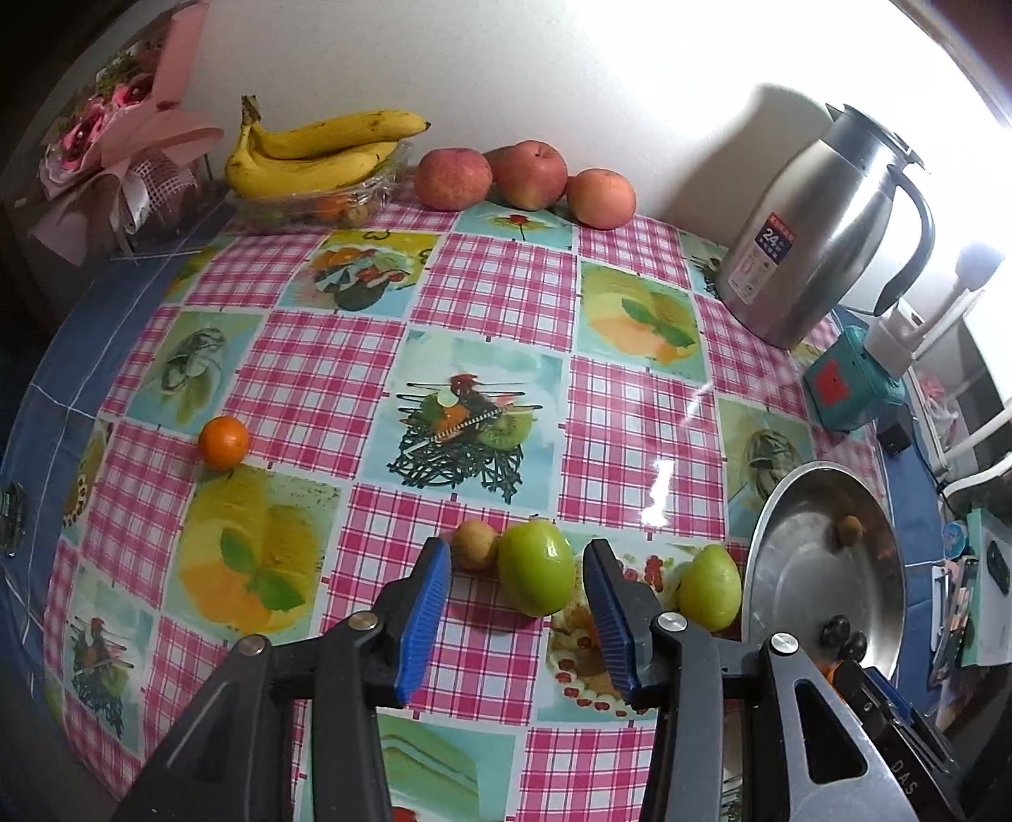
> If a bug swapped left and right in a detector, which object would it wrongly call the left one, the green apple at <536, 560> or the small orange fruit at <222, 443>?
the green apple
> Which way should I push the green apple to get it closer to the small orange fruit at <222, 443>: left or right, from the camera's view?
left
